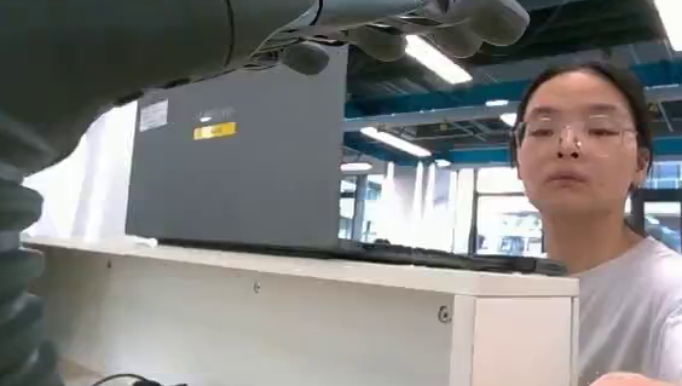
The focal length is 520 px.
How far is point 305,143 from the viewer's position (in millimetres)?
456

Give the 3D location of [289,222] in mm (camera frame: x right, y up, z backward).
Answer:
(-43, -24, -456)

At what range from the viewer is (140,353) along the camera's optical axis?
0.909 metres

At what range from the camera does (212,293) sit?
0.790 metres

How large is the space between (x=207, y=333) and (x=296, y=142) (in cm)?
43.9

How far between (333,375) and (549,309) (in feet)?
0.968

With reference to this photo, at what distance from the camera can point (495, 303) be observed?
1.158 ft

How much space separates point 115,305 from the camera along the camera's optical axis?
38.73 inches

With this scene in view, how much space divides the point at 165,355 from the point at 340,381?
0.372 meters

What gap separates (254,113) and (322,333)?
0.282 m

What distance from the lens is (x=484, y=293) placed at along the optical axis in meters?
0.340

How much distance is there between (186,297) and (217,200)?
358 mm

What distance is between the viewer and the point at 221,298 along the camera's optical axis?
0.774 meters

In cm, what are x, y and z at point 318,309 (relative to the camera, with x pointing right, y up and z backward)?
(-2.5, -13.9, -64.1)

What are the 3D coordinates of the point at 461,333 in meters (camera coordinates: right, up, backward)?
(0.079, -0.091, -0.336)

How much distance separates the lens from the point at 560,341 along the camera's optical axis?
1.415 ft

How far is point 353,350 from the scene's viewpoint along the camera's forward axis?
1.970 feet
